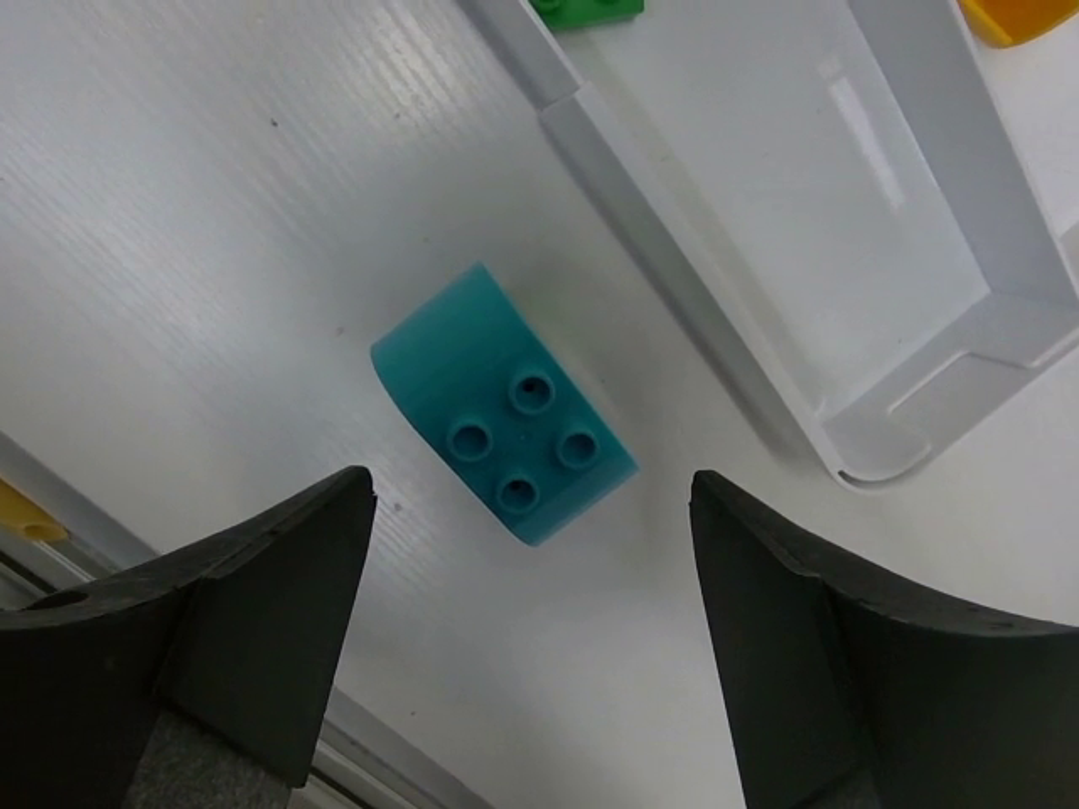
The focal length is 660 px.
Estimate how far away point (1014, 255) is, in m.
0.19
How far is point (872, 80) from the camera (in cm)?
18.2
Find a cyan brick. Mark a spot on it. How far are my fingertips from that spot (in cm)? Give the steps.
Where the fingertips would meet: pixel (528, 484), depth ~ 14.9 cm
Cyan brick: pixel (504, 430), depth ~ 13.7 cm
Ahead = object depth - fingertip depth = 13.7 - 14.9 = -1.2 cm
Right of the fingertips ~ -0.4 cm
Down from the fingertips ~ -1.3 cm
Straight-line distance = sqrt(ahead**2 + right**2 + down**2) = sqrt((-1.2)**2 + (-0.4)**2 + (-1.3)**2) = 1.8 cm
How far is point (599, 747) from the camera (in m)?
0.25
